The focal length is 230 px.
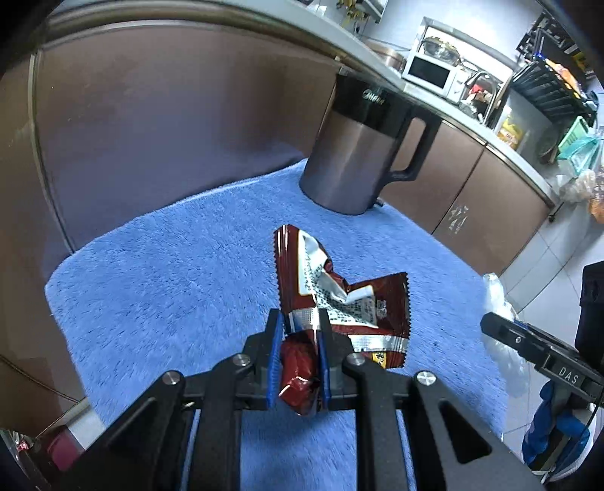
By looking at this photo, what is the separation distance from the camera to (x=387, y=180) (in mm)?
408

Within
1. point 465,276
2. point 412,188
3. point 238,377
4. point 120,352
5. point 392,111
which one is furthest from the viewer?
point 412,188

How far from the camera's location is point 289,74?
0.33 metres

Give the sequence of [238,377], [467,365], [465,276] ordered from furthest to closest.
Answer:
[465,276] > [467,365] > [238,377]

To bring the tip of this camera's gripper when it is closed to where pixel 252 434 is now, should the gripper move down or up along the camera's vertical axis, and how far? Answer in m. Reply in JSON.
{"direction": "down", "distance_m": 0.114}

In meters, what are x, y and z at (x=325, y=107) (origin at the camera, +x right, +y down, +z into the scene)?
(0.065, -0.358, 0.480)

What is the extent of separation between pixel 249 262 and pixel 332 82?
462 millimetres

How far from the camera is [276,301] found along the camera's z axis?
248 millimetres

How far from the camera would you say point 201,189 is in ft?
1.16

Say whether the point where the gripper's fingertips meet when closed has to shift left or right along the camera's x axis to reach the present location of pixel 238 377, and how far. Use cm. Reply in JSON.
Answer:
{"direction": "left", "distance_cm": 2.0}

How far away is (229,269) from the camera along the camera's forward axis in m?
0.26

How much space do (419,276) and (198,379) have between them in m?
0.37

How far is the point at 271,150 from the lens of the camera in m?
0.44

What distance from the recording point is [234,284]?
249mm

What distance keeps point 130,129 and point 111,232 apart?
0.443 ft

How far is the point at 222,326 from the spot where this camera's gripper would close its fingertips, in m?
0.12

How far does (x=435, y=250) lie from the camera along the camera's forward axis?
42.8 cm

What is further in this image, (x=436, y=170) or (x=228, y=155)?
(x=436, y=170)

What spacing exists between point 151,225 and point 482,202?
1197 mm

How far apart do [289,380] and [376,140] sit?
1.178ft

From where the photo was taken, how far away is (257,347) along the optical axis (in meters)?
0.09

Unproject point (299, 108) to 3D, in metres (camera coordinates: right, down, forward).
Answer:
(0.002, -0.302, 0.413)

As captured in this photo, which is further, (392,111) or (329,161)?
(329,161)

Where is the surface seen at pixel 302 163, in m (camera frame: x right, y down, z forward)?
(0.009, -0.222, 0.538)

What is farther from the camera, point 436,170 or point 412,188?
point 412,188

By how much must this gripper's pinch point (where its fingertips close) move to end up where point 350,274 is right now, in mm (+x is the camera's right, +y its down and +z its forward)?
(70, -7, 179)

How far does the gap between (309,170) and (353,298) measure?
1.047 feet
